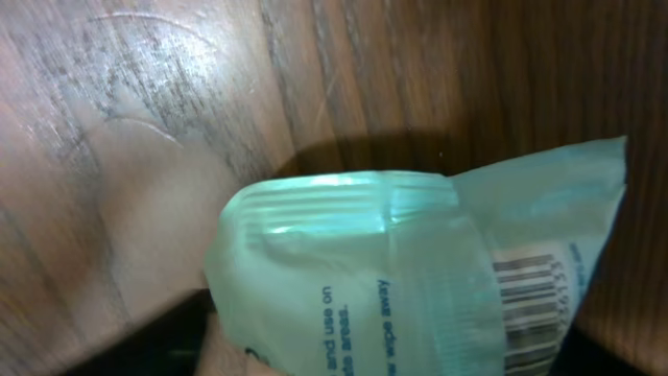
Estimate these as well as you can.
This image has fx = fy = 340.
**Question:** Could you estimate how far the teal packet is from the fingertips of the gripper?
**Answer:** The fingertips are 3.9 centimetres from the teal packet.

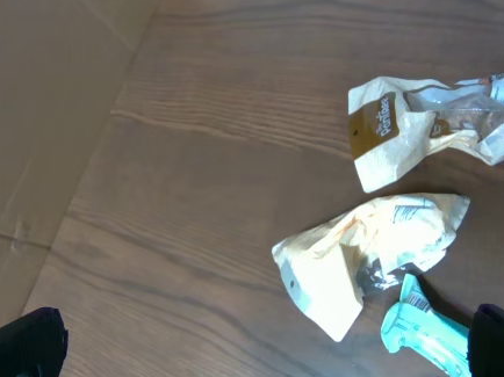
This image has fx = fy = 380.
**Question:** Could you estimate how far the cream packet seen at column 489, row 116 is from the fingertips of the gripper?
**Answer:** The fingertips are 39.2 centimetres from the cream packet seen at column 489, row 116.

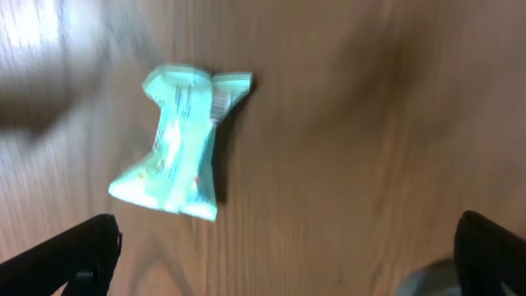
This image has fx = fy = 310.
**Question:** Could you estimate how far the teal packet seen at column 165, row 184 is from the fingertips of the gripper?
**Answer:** The fingertips are 16.1 centimetres from the teal packet.

